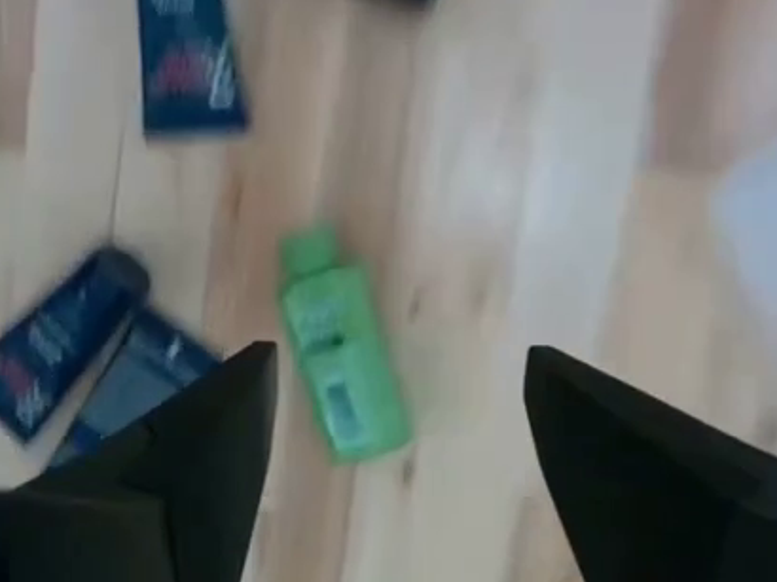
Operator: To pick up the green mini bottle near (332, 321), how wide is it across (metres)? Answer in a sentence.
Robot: That'd be about 0.038 m.
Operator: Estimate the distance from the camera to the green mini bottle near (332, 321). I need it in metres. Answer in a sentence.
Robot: Its depth is about 0.253 m.
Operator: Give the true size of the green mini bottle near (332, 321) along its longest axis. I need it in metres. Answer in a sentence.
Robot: It's about 0.098 m long.
